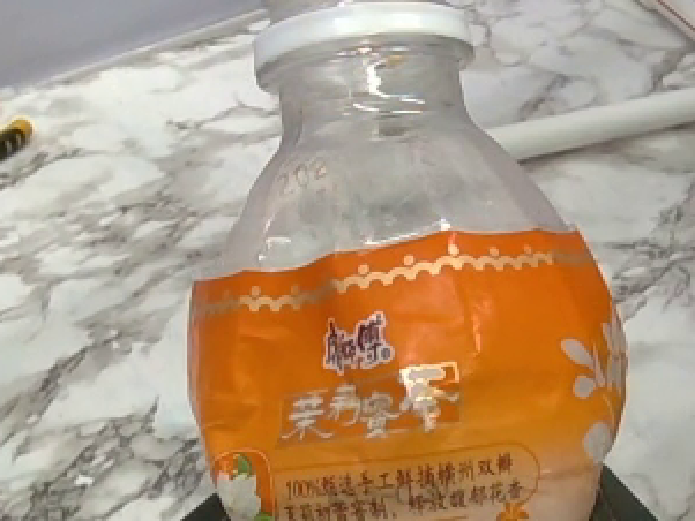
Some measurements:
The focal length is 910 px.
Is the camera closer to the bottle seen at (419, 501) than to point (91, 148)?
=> Yes
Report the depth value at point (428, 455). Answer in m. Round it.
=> Measured from the camera, point (428, 455) is 0.10 m away.
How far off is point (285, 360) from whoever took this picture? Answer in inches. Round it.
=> Along the camera's viewing axis, point (285, 360) is 4 in out.
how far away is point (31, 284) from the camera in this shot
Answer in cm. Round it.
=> From the viewpoint of this photo, point (31, 284) is 54 cm away.
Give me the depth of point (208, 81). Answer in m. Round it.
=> From the viewpoint of this photo, point (208, 81) is 0.70 m away.
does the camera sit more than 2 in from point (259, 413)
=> Yes
